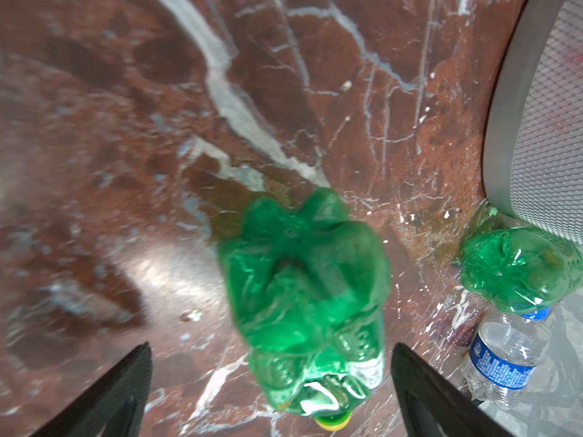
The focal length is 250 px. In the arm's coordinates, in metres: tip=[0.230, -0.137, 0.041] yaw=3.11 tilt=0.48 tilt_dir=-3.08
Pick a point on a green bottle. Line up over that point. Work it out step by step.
Green bottle: pixel (524, 267)
Going straight down, the gripper lands at: (234, 299)
Error right in the image ≈ 0.203 m
Error up in the image ≈ -0.018 m, ignoring height (the point only appears above the landing spot because of the viewpoint)
Image right, in the arm's axes = (cos(yaw), sin(yaw)) = (cos(3.11), sin(3.11)) = (-1.000, 0.032)
Image up, in the arm's axes = (-sin(yaw), cos(yaw)) = (-0.032, -1.000)
Move = error right * image right + error up * image up = 0.203 * (-1.000, 0.032) + (-0.018) * (-0.032, -1.000) = (-0.202, 0.024) m
New position = tip + move = (0.230, -0.137) + (-0.202, 0.024) = (0.028, -0.113) m
Distance to move = sqrt((-0.202)^2 + 0.024^2) = 0.203 m
Lined up before the move (within 0.02 m)? 0.203 >= 0.02, so no
